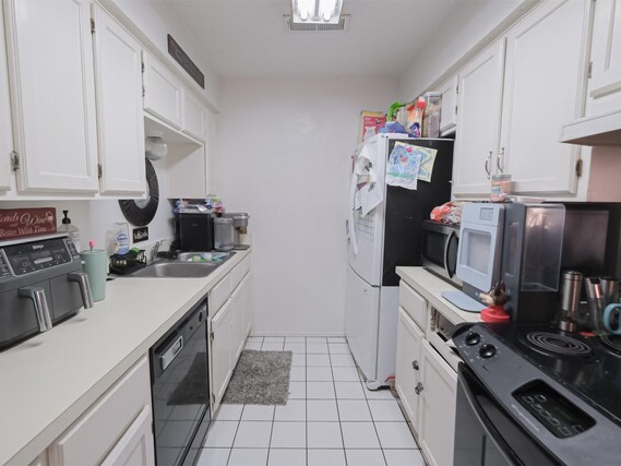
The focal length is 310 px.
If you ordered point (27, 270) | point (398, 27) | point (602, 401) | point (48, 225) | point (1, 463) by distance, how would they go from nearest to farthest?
1. point (1, 463)
2. point (602, 401)
3. point (27, 270)
4. point (48, 225)
5. point (398, 27)

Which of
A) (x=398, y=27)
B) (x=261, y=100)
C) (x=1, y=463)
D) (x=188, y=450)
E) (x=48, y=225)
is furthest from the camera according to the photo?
(x=261, y=100)

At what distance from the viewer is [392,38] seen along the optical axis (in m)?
2.20

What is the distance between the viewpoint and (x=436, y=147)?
206 centimetres

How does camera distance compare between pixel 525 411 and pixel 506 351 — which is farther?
pixel 506 351

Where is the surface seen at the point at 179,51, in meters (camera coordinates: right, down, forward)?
(-0.82, -1.14, 1.88)

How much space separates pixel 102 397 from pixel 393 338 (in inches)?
73.2

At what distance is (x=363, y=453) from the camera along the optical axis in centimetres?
167

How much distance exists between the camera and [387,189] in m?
2.06

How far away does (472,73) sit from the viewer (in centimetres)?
177

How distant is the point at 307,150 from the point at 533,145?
1.92 metres

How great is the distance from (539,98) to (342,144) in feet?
5.81

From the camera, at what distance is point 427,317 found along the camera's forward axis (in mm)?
1539

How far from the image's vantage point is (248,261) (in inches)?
111

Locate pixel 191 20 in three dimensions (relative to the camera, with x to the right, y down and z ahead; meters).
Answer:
(-0.77, -1.37, 1.93)

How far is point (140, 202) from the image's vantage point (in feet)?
6.69

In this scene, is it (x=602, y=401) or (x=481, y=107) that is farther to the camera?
(x=481, y=107)

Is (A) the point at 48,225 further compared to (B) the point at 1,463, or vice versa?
(A) the point at 48,225

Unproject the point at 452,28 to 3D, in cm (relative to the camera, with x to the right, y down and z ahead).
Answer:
(87, -126, 192)

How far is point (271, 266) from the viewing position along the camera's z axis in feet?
9.95

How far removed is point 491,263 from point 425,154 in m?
1.05

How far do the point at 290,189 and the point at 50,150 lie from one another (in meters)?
2.11

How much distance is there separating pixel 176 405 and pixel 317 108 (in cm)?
258
